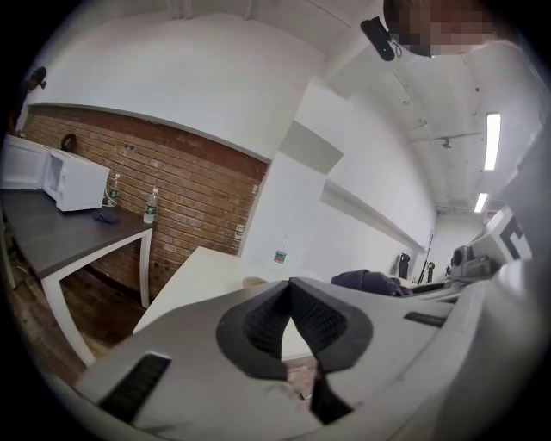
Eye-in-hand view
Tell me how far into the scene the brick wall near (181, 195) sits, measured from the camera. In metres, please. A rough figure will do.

I'd say 0.71 metres.

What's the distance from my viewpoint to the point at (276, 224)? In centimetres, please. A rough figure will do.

Approximately 81 centimetres.

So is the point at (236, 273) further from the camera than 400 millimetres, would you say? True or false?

True.

